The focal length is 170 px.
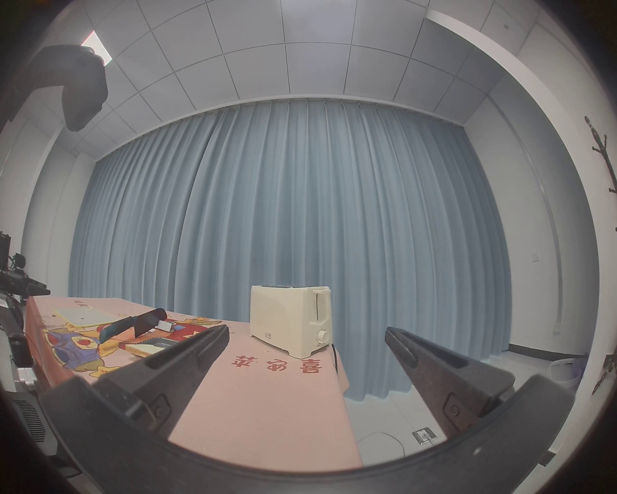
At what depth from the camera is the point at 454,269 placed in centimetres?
107.2

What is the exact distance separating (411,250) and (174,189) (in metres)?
2.158

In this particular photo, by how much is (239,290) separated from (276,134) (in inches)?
57.02

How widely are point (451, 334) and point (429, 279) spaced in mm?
503

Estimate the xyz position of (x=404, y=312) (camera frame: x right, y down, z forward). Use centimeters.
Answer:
(69.2, 47.6, 105.2)

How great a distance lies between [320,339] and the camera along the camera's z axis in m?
0.367

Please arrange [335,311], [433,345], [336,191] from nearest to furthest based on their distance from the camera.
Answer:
[433,345] → [335,311] → [336,191]

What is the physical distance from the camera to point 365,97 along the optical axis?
1465 millimetres

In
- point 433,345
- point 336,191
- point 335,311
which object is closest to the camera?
point 433,345

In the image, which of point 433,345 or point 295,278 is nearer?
point 433,345

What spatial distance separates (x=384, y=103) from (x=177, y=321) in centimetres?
259.8

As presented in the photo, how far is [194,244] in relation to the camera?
3.950ft

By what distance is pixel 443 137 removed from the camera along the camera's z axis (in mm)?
1370

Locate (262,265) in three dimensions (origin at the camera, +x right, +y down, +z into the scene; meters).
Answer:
(-0.324, 0.137, 1.147)

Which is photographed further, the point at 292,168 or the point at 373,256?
the point at 292,168

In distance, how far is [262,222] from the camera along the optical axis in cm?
121.6

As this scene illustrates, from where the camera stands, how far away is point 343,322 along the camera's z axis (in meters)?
1.074

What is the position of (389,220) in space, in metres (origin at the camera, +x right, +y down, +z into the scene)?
(0.622, -0.198, 1.196)

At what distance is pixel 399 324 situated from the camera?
1036 millimetres

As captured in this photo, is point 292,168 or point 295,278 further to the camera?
point 292,168

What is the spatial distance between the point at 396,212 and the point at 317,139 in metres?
0.953

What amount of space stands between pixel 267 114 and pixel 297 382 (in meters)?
2.133

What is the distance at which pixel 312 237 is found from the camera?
3.886 ft
